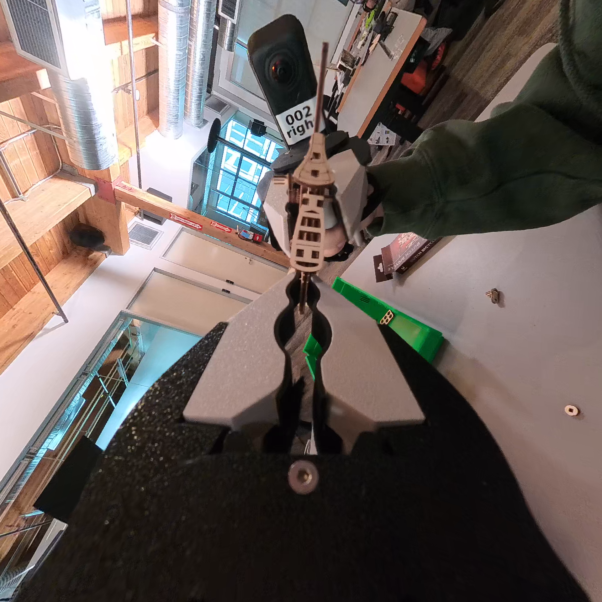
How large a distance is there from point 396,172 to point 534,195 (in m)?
0.131

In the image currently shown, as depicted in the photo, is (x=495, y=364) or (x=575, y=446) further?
(x=495, y=364)

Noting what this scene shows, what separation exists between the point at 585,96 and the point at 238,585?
0.347 meters

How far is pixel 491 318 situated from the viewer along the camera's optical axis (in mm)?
331

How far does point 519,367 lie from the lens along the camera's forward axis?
281mm

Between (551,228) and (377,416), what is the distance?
0.383 m

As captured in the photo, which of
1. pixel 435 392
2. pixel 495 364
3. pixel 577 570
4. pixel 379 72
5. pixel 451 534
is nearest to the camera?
pixel 451 534

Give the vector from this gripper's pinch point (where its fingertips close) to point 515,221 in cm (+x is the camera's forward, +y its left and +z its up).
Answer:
(11.1, -22.4, 6.7)

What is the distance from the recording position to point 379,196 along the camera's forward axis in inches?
7.81

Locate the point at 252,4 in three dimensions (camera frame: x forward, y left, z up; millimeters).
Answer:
(4829, 920, 5674)

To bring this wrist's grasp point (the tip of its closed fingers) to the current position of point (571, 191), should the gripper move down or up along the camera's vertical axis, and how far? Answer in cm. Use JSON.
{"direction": "up", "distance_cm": 8.6}

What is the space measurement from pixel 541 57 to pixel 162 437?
0.673 metres

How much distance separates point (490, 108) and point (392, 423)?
64.7 cm

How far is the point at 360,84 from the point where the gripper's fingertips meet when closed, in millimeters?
2482

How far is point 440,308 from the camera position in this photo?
0.415 meters

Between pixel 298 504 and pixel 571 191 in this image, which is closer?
pixel 298 504

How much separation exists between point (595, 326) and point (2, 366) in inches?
178.52

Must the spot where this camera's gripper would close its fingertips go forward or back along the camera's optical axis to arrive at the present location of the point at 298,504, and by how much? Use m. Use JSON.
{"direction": "back", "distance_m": 0.106}

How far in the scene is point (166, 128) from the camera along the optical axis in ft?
13.717

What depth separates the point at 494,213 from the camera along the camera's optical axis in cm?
26.1

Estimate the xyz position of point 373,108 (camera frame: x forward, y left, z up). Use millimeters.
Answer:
(1360, -393, 1039)

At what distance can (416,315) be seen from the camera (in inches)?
18.12

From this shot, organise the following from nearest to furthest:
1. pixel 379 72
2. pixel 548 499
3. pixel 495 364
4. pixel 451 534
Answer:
pixel 451 534 → pixel 548 499 → pixel 495 364 → pixel 379 72

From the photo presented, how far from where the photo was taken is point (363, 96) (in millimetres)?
1656

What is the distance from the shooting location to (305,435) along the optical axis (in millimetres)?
1460

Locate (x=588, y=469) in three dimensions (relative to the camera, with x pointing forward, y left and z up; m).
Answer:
(0.209, -0.239, -0.140)

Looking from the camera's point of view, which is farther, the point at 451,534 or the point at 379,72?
the point at 379,72
